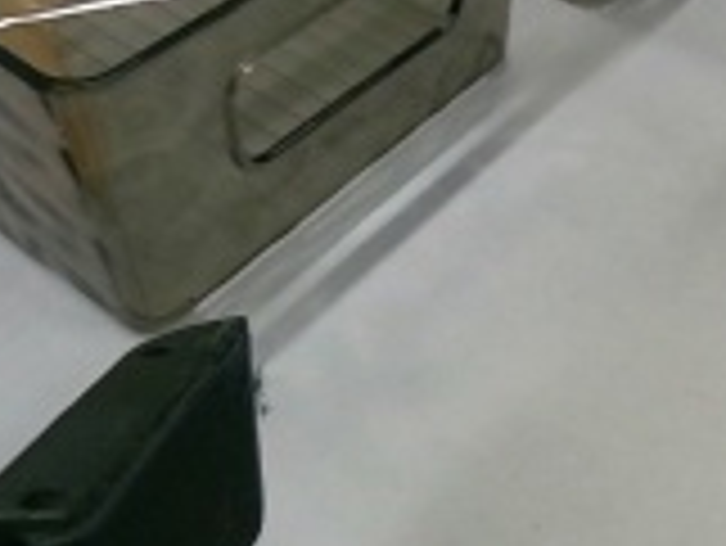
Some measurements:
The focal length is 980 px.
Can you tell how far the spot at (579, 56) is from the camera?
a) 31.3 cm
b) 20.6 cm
a)
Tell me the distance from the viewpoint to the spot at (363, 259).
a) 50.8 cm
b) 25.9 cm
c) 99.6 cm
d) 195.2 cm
b)
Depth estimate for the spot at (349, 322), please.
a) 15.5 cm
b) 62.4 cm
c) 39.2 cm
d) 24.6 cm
d)
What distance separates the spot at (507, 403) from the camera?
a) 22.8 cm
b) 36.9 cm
a)
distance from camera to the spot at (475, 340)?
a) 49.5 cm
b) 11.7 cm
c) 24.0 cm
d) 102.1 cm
c)
